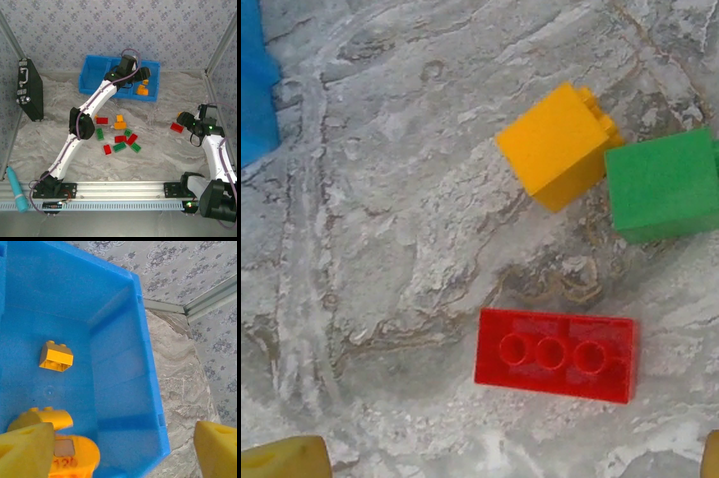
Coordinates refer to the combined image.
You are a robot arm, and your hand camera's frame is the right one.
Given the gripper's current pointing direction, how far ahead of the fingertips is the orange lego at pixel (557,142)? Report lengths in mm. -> about 131 mm
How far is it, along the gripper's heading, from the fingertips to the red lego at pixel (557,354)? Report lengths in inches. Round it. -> about 4 in
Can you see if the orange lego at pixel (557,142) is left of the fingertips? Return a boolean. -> false
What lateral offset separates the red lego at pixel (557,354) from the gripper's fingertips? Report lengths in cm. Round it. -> right by 2 cm
